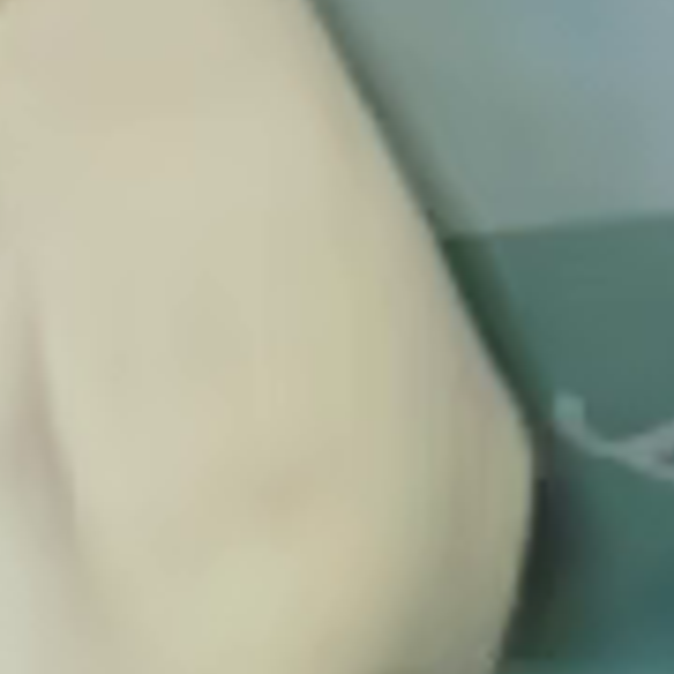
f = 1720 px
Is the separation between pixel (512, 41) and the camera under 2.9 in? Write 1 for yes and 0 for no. 0
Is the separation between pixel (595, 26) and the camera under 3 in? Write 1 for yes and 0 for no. 0
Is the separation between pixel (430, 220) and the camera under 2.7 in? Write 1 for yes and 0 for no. 0
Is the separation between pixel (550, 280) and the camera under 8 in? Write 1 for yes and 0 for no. 1
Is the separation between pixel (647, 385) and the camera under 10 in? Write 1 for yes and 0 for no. 1
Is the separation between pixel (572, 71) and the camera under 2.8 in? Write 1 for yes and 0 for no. 0
